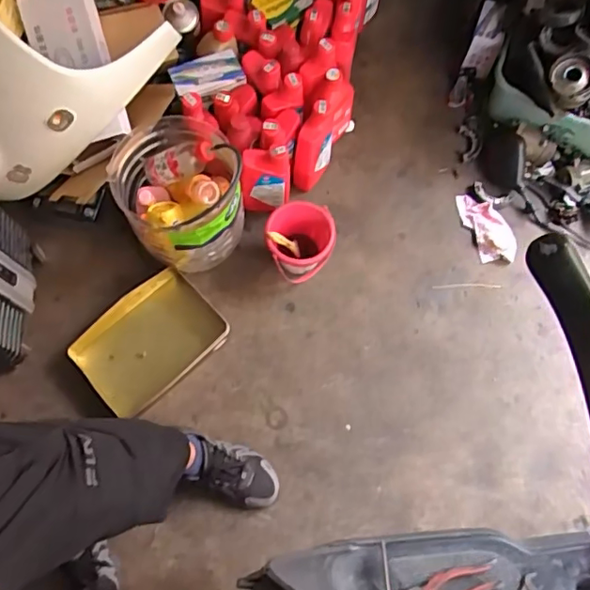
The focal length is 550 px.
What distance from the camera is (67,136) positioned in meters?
1.117

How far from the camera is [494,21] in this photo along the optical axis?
140.9 centimetres

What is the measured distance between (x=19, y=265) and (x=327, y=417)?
0.753 metres

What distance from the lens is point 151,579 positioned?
111.6cm

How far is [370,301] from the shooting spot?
1.356m

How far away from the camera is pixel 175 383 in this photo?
124.4 cm

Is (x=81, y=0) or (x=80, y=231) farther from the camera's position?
(x=80, y=231)

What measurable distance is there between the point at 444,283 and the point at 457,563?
0.681m

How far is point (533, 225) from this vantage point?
1.358 m

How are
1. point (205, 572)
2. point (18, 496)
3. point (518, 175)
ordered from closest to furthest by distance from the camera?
1. point (18, 496)
2. point (205, 572)
3. point (518, 175)

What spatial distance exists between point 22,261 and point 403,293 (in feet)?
2.916

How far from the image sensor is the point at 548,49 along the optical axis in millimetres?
1317

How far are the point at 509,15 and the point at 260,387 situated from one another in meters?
1.117

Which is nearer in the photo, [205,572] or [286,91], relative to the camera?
[205,572]

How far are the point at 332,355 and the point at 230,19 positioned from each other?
0.847m

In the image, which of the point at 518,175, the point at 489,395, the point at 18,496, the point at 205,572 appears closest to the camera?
the point at 18,496

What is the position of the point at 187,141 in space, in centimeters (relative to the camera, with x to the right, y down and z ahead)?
(-23.3, -33.3, 118.3)

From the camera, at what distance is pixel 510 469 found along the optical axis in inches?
46.40

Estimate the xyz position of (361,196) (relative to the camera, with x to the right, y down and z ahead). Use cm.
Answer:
(17.5, -25.9, 143.9)

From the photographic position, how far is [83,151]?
3.950 feet

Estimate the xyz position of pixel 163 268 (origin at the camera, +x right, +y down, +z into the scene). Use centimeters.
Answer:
(-31.1, -6.3, 128.8)

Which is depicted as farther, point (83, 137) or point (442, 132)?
point (442, 132)

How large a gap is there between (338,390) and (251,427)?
21.4 centimetres
